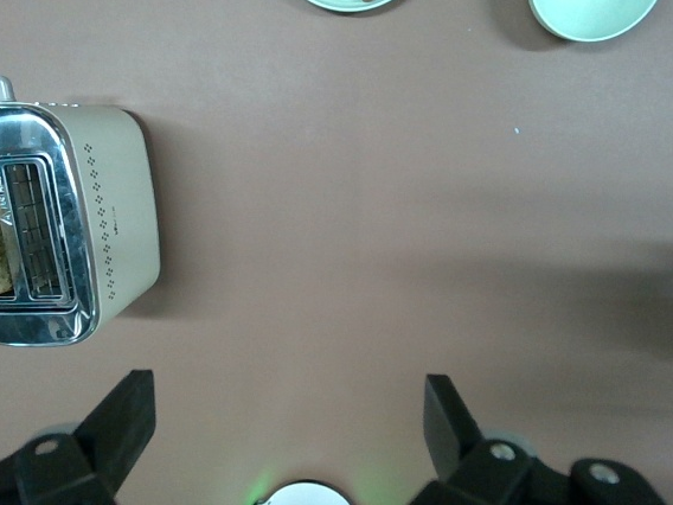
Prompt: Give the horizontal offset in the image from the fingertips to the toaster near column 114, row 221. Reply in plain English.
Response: I need to move sideways to line up with the toaster near column 114, row 221, and the move is 21.4 centimeters to the left.

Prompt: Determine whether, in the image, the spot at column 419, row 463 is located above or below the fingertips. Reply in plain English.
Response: In the image, the spot at column 419, row 463 is below the fingertips.

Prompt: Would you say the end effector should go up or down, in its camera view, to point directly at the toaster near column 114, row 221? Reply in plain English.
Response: The gripper, to aim squarely at the toaster near column 114, row 221, must move in the image up.

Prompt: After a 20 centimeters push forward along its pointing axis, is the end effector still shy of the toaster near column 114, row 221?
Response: yes

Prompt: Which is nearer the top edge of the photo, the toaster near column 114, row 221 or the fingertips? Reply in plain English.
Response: The toaster near column 114, row 221 is nearer the top of the photo than the fingertips.

